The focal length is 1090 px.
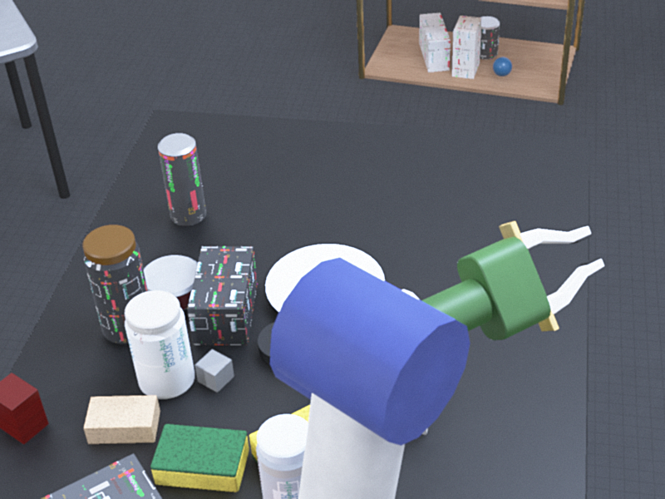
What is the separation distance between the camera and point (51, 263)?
267.6 cm

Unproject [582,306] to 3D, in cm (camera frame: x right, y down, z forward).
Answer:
(33.0, 7.5, 143.6)

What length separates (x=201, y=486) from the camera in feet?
4.047

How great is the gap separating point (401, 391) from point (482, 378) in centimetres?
63.2

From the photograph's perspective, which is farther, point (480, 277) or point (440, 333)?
point (480, 277)

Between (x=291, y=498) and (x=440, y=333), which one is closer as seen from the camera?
(x=440, y=333)

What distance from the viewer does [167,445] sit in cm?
124.7

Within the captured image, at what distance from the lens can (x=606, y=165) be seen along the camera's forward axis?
2875 millimetres

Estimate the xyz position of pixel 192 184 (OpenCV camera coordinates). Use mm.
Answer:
(-200, -93, 1554)

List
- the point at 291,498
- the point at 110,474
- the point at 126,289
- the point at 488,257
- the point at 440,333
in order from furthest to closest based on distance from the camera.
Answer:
the point at 126,289, the point at 110,474, the point at 291,498, the point at 488,257, the point at 440,333

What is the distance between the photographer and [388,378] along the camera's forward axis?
2.374ft

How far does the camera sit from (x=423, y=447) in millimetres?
1270

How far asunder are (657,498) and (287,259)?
998 millimetres

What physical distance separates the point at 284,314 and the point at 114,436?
0.586 meters

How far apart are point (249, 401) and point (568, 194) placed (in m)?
0.597

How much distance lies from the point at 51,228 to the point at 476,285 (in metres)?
1.983

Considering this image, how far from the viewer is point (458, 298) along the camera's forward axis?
0.980 meters

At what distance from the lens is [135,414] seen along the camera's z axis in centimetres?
128.9

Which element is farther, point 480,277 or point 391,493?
point 480,277

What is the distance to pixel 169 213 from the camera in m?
1.626

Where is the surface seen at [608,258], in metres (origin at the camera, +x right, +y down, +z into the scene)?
(0.660, 0.021, 2.597)

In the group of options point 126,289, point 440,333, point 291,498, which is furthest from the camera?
point 126,289

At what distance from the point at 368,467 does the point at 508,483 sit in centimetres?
47.1
